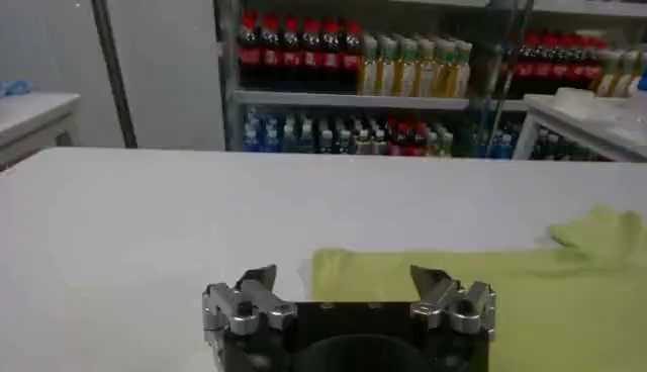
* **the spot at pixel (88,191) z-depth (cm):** 43.7
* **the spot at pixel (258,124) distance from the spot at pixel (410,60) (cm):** 63.9
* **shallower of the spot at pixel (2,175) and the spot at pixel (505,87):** spot at pixel (2,175)
